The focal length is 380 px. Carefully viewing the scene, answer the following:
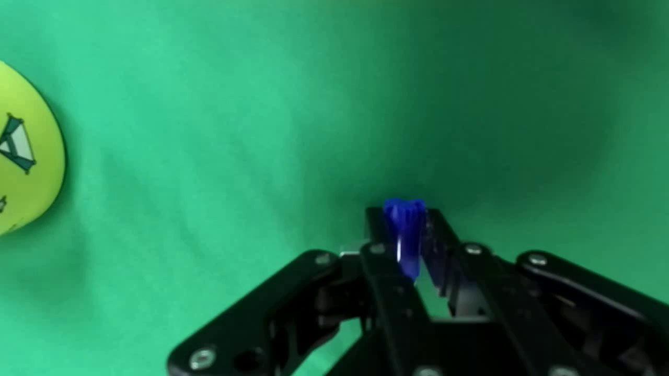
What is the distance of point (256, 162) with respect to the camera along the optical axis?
17.5cm

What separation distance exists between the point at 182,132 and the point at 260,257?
6.9 centimetres

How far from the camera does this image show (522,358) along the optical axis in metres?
0.08

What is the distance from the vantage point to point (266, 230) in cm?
18.5

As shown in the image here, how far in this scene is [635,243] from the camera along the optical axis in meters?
0.18

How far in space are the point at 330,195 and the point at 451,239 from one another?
0.205 ft

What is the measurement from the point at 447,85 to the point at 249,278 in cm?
13.0

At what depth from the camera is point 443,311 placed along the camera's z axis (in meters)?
0.20

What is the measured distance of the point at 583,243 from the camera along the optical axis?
0.18 meters

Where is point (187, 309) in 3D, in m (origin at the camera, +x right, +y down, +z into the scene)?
(-0.077, 0.062, 0.198)

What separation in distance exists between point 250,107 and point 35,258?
135 mm

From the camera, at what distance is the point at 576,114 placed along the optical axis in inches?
6.51

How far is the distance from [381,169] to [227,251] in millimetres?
85

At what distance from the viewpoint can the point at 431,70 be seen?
0.16 meters

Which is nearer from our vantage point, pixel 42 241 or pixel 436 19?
pixel 436 19

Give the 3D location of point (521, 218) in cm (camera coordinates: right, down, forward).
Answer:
(8.6, 1.3, 17.9)

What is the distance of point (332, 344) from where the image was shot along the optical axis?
201 millimetres

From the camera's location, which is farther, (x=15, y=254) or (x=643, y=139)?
(x=15, y=254)

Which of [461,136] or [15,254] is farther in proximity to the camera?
[15,254]

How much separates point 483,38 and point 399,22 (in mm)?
35

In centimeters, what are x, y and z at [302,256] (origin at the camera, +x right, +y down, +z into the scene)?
(-1.1, 2.1, 12.2)
